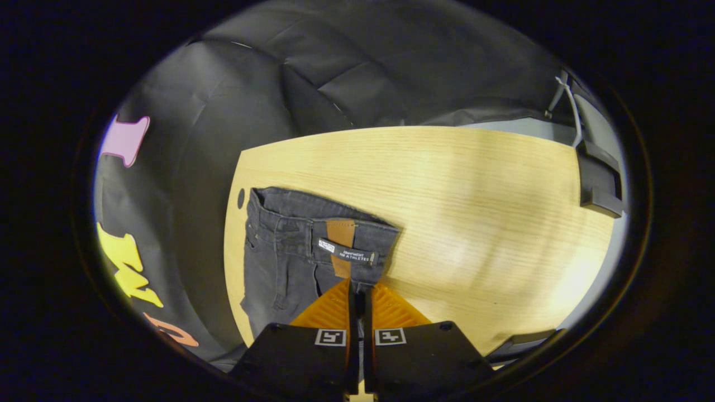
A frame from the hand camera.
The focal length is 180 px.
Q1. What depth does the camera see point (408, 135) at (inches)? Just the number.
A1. 5.7

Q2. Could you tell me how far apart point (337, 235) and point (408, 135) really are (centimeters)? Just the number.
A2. 12.1

